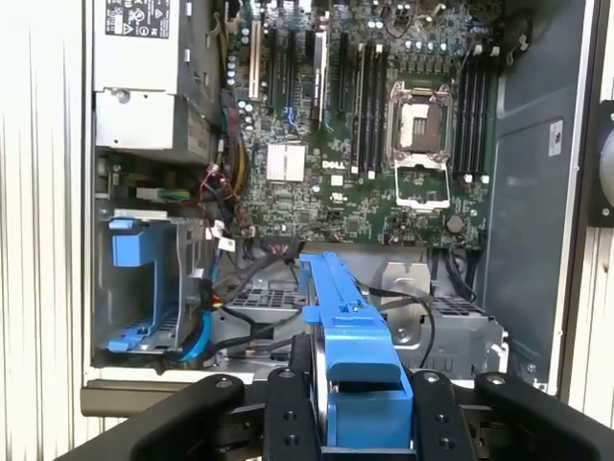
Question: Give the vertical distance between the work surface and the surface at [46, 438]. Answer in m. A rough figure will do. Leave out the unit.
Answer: 0.00

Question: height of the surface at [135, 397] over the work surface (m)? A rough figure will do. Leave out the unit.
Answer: 0.18

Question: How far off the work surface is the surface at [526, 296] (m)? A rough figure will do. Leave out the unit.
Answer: 0.12

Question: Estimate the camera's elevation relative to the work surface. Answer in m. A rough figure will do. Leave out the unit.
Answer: 0.49

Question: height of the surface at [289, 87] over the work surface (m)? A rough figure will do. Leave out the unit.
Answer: 0.04

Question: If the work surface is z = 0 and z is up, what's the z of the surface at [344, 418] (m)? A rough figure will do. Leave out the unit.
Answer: 0.39

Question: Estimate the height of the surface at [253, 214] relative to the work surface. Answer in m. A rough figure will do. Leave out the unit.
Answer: 0.02

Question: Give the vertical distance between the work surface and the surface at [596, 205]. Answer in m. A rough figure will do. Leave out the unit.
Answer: 0.00

